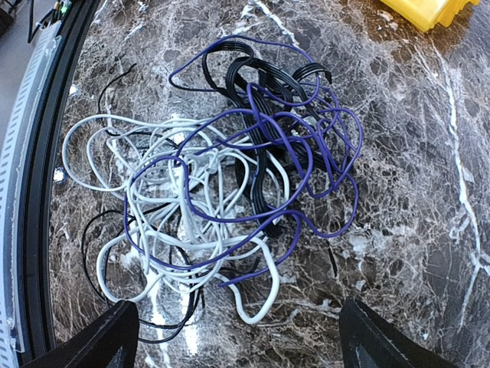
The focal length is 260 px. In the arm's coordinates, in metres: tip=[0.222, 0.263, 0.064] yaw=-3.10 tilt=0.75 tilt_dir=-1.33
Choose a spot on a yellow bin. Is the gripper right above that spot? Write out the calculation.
Yellow bin: pixel (424, 13)
Where the gripper would land: (256, 298)
Gap right in the image: about 0.142 m
Gap up in the image: about 0.182 m
Image right, in the arm's axes = (cos(yaw), sin(yaw)) = (cos(-3.10), sin(-3.10)) = (-0.999, -0.042)
Image up, in the arm's axes = (-sin(yaw), cos(yaw)) = (0.042, -0.999)
Move = gap right * image right + gap up * image up = 0.142 * (-0.999, -0.042) + 0.182 * (0.042, -0.999) = (-0.134, -0.188) m
New position = tip + move = (0.222, 0.263) + (-0.134, -0.188) = (0.088, 0.075) m
Length of the move = sqrt((-0.134)^2 + (-0.188)^2) = 0.231 m
Lined up (within 0.02 m)? 0.231 >= 0.02, so no
